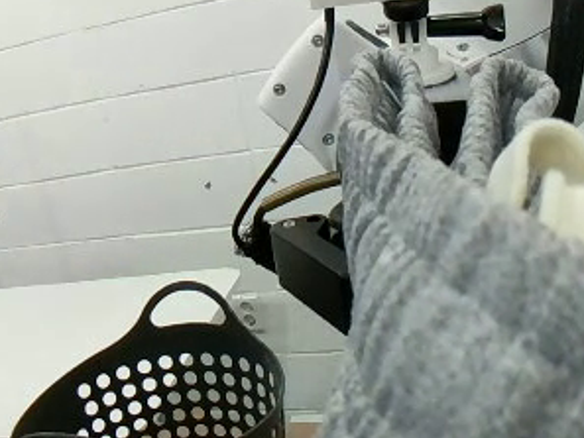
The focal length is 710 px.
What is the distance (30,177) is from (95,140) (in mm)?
238

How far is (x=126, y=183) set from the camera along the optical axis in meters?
1.83

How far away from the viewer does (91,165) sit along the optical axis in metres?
1.84

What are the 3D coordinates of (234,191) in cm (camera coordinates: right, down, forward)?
(-14.3, -7.0, 178.3)

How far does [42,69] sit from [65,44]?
0.327ft

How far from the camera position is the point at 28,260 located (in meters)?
1.97

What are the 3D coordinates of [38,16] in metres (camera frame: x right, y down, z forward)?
(-0.663, -0.539, 1.746)

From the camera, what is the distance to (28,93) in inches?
71.47

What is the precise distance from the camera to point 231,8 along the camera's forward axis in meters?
1.66

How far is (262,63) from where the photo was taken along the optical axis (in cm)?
168.2

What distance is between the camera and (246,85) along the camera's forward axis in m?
1.71

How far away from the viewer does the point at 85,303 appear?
52.33 inches

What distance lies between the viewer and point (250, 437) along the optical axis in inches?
20.63

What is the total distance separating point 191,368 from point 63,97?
4.230 feet

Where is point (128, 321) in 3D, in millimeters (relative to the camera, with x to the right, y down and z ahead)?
(-287, 177, 1219)

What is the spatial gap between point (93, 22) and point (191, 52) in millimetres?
276

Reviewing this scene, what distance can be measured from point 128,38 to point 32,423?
1.31 metres
